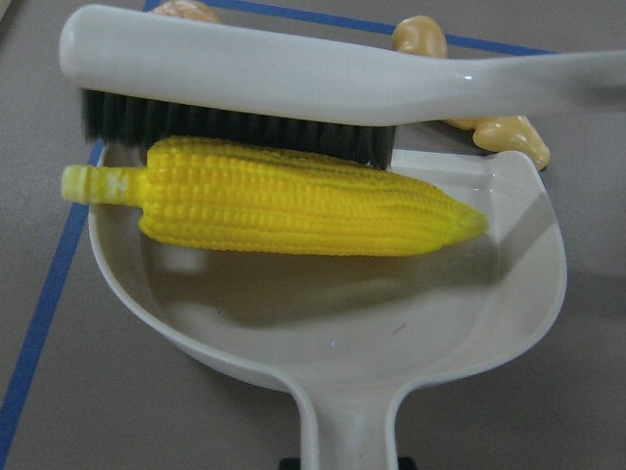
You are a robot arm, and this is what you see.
Prompt: Estimate the depth separation of the point at (557, 379) relative to the point at (92, 87).
Response: 8.7cm.

Prompt: Calculate the distance from the point at (366, 22) to the point at (92, 87).
Response: 23.8cm.

Prompt: Based on this photo, what's the distance between the point at (557, 379) and the point at (583, 335)?
Response: 3.2cm.

Prompt: Which of these is closer to the viewer: the point at (292, 298) or the point at (366, 22)?
Response: The point at (292, 298).

Prompt: Between the point at (305, 22) and the point at (583, 335), which is nearer the lens?
Response: The point at (583, 335).

Prompt: Camera distance of the point at (56, 199)?
Response: 26.2cm.

